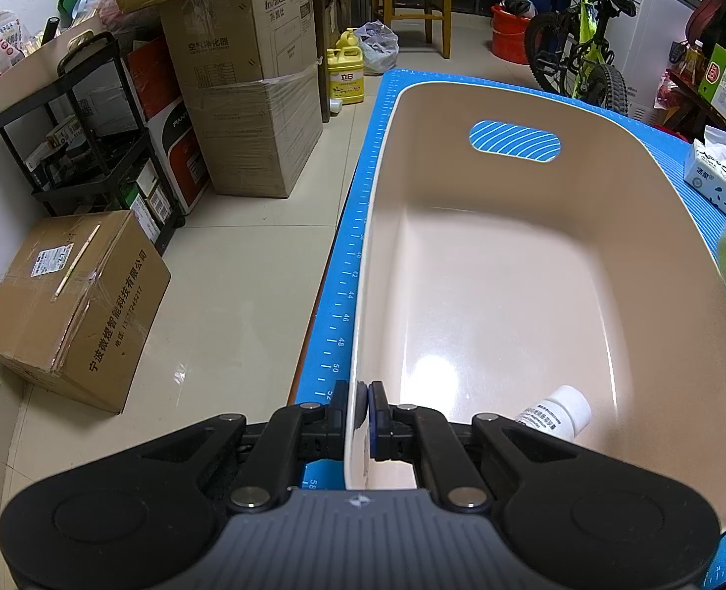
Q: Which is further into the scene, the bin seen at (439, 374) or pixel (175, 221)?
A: pixel (175, 221)
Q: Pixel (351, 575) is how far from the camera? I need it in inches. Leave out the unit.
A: 1.5
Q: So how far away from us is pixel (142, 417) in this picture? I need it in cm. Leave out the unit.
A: 65.9
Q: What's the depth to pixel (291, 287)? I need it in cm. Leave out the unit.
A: 85.0
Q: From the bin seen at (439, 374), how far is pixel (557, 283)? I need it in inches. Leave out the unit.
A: 5.2
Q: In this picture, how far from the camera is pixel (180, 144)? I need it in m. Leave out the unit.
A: 0.862
